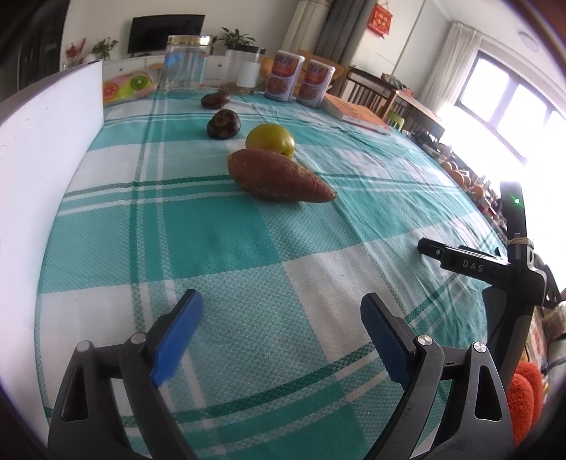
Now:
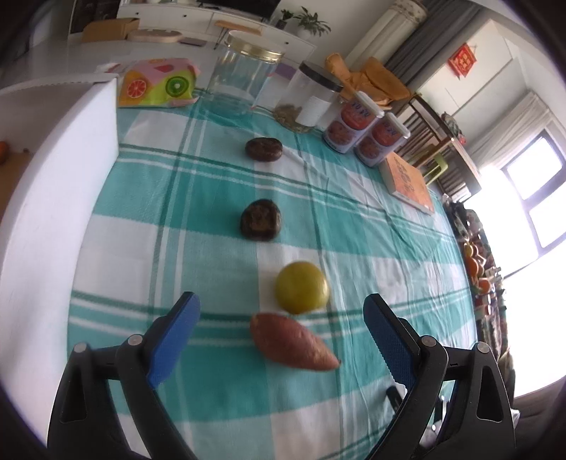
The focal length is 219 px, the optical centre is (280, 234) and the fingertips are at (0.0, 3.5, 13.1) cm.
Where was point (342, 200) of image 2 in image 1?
[293, 121]
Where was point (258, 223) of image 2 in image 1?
[220, 122]
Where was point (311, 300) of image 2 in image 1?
[281, 145]
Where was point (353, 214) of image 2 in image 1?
[308, 128]
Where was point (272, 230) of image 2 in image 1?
[232, 122]
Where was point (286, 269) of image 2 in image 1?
[250, 133]
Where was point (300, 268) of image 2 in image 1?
[264, 127]
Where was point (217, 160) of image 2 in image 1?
[181, 113]
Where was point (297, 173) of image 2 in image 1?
[248, 110]
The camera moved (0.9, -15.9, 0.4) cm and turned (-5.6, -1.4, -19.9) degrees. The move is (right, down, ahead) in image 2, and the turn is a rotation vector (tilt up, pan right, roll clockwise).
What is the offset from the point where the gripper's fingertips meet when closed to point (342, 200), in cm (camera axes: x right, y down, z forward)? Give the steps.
Same point in image 1: (293, 121)
Lens distortion: too large to triangulate
Depth by eye: about 32.5 cm
Right of the camera: about 9.6 cm
Down from the camera: about -5.3 cm
Offset = (right, down, depth) - fingertips = (9.6, -5.3, 32.5) - (0.0, 3.5, 13.1) = (9.6, -8.8, 19.4) cm
Between the fingers? no
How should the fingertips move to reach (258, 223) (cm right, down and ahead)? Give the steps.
Same point in image 1: (220, 122)
Lens distortion: too large to triangulate
Depth by eye: about 21.0 cm
Right of the camera = (x - centre x) * depth / focal length = (258 - 280) * 21.0 / 219 = -2.1 cm
Down from the camera = (y - centre y) * depth / focal length = (223 - 234) * 21.0 / 219 = -1.1 cm
Offset = (right, down, depth) - fingertips = (-2.1, -1.1, 21.0) - (0.0, 3.5, 13.1) = (-2.1, -4.6, 7.9) cm
Between the fingers? no
